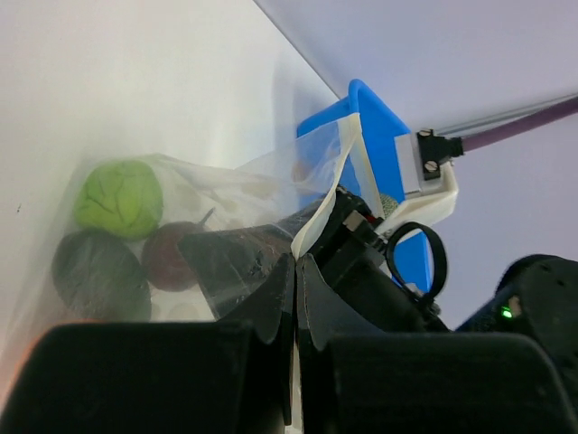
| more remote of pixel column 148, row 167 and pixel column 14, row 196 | pixel column 148, row 167 |
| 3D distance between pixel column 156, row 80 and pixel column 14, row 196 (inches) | 7.5 |
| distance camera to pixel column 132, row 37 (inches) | 14.6 |
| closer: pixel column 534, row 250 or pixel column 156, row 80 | pixel column 156, row 80 |
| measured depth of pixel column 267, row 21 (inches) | 23.2 |
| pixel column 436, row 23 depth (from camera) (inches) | 24.1 |
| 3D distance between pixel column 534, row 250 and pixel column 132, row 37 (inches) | 32.2 |
